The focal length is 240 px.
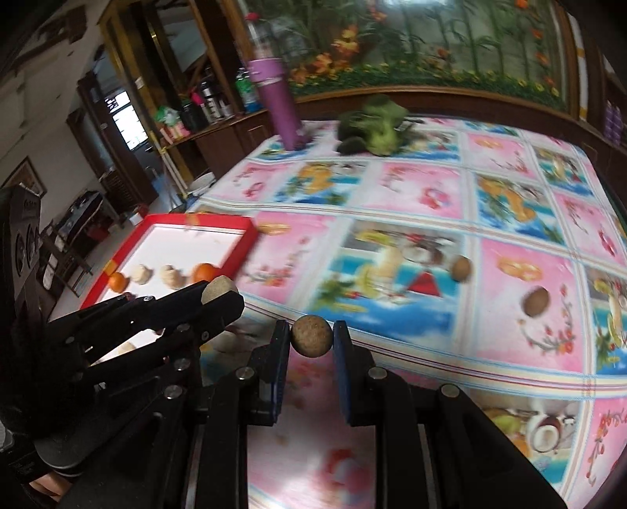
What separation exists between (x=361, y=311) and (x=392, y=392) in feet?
0.40

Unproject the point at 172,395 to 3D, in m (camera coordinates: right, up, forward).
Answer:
(-0.046, -0.044, 0.062)

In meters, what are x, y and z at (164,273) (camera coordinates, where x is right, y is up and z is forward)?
(-0.175, -0.011, 0.251)

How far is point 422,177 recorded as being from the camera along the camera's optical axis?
28.7cm

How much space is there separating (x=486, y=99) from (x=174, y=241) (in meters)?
1.26

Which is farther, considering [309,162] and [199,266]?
[309,162]

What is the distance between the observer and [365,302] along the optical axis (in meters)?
0.19

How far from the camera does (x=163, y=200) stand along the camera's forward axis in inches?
109.30

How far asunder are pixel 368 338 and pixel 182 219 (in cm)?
31.6

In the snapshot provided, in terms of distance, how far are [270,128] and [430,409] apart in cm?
154.3

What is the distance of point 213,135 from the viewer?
130.7 cm

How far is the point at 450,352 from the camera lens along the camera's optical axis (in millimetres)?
144

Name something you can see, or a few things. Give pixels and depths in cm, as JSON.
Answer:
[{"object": "brown round fruit", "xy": [312, 339], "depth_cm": 11.1}]

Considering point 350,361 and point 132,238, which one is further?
point 132,238

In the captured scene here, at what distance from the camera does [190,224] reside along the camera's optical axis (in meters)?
0.33

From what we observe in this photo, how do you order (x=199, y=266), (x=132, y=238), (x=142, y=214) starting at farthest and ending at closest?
(x=142, y=214), (x=132, y=238), (x=199, y=266)

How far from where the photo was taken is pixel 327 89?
1.03 m

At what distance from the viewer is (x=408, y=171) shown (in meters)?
0.31
